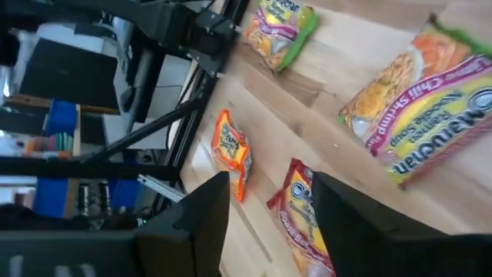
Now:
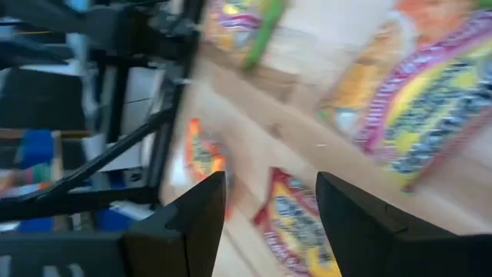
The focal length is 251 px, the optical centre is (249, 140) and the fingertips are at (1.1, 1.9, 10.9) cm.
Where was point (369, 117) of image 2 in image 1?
[380, 127]
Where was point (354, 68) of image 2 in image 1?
[373, 85]
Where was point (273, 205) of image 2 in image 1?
[290, 189]
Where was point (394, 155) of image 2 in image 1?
[395, 158]
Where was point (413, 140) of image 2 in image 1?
[411, 148]
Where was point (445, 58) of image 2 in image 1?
[444, 88]
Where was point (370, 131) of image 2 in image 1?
[379, 137]
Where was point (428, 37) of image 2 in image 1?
[433, 70]
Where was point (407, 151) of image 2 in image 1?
[406, 156]
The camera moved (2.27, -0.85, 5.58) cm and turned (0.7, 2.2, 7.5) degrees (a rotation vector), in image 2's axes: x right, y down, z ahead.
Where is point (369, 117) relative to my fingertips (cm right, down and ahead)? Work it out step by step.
Same point in image 1: (380, 127)
Lens distortion: small
Corrected for the turn = (380, 127) rotated by (-0.7, -2.2, -7.5) degrees = (365, 114)
Disparity in x = 365 - 369 = -4 px, too small to triangulate
Estimated depth ≈ 20.3 cm
Right of the camera = (x - centre x) · depth / focal length = (369 - 249) · 20.3 / 251 = 9.7 cm
Down from the camera = (y - centre y) · depth / focal length = (117 - 140) · 20.3 / 251 = -1.9 cm
Offset = (right, down, depth) - fingertips = (9.7, -1.9, 20.3) - (1.1, 1.9, 10.9) = (8.6, -3.8, 9.4) cm
Would the fingertips close on that exact spot? no
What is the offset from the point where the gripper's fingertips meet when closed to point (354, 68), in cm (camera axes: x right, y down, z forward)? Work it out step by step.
Same point in image 1: (373, 85)
Lens distortion: small
Corrected for the turn = (373, 85) rotated by (-0.7, -2.2, -7.5) degrees = (353, 74)
Disparity in y = 74 - 68 = 6 px, too small to triangulate
Estimated depth ≈ 21.6 cm
Right of the camera = (x - centre x) · depth / focal length = (354 - 249) · 21.6 / 251 = 9.0 cm
Down from the camera = (y - centre y) · depth / focal length = (68 - 140) · 21.6 / 251 = -6.2 cm
Offset = (right, down, depth) - fingertips = (9.0, -6.2, 21.6) - (1.1, 1.9, 10.9) = (7.9, -8.1, 10.7) cm
Would the fingertips close on that exact spot? no
